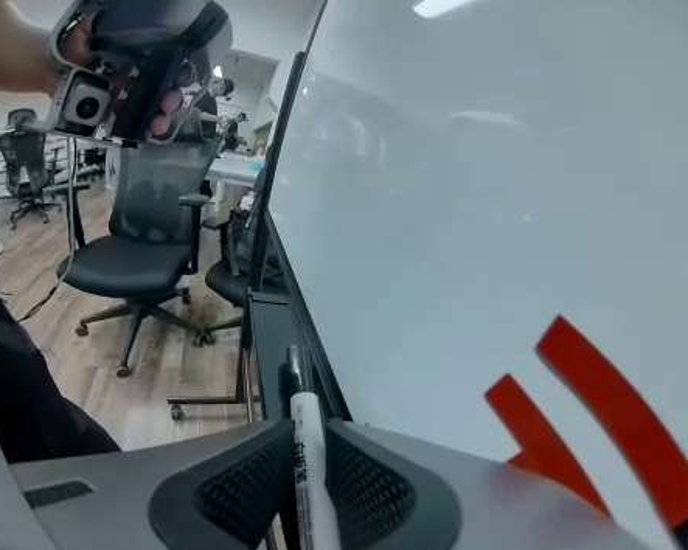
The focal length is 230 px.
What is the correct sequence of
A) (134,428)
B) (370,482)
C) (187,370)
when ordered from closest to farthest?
(370,482) → (134,428) → (187,370)

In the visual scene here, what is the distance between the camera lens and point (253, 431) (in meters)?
0.081

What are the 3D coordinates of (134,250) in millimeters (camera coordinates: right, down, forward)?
(-979, -149, 868)

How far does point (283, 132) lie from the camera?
0.490 metres

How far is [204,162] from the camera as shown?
3.687 feet

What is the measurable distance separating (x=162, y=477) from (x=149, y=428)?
3.801ft

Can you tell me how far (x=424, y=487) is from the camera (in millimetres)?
49

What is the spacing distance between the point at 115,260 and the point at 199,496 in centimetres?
119.9

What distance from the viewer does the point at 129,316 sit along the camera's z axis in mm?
985

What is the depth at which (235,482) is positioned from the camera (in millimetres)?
56

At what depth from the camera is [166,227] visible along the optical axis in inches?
40.96

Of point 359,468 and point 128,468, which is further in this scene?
point 359,468

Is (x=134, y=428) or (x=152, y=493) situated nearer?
(x=152, y=493)

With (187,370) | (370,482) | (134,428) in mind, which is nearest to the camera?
(370,482)

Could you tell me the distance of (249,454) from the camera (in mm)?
66

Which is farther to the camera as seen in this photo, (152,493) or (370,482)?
(370,482)

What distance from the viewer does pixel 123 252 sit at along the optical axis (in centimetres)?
82.7

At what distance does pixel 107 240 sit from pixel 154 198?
1.066 feet

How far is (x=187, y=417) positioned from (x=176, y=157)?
4.351 ft

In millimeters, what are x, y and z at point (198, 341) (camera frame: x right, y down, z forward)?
(-791, 344, 1092)

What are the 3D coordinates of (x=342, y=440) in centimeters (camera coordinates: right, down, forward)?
(0.1, 6.8, 8.3)

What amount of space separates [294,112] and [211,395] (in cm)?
115.4

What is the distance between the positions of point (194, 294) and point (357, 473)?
156.1 cm
